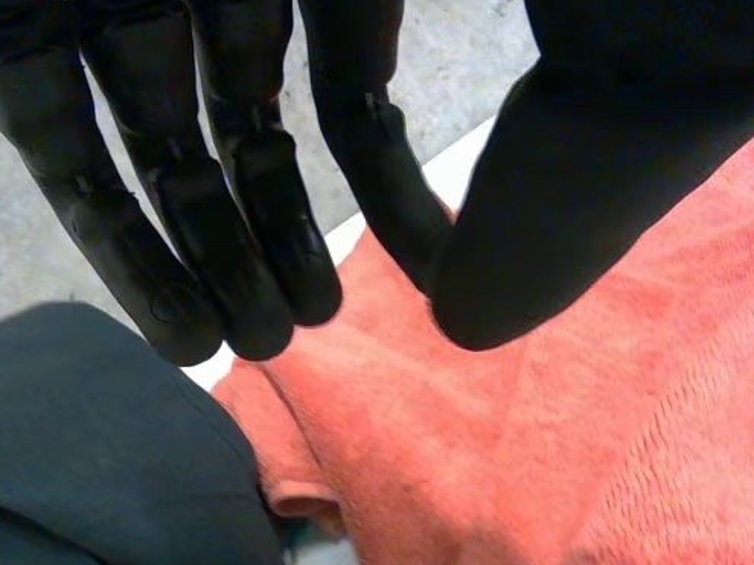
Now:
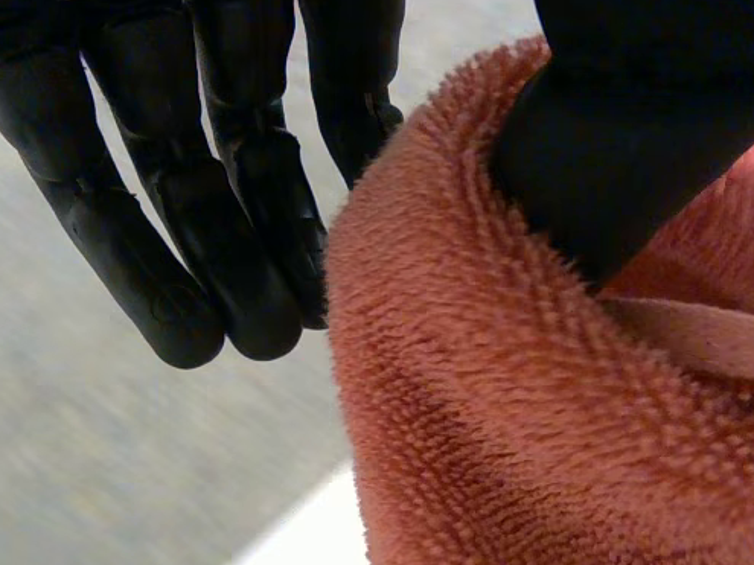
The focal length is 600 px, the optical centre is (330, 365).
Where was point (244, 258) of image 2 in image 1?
moved
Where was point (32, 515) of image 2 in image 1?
out of view
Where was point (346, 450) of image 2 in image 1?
hidden
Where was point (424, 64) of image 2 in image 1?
out of view
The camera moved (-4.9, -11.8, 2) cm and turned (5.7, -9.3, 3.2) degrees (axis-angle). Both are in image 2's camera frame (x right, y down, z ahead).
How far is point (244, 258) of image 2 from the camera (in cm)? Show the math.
Same point in image 1: it moved, so can't triangulate
Estimated depth ≈ 12.7 cm
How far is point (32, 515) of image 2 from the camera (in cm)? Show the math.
Same point in image 1: out of view, so can't triangulate
Estimated depth ≈ 55.7 cm
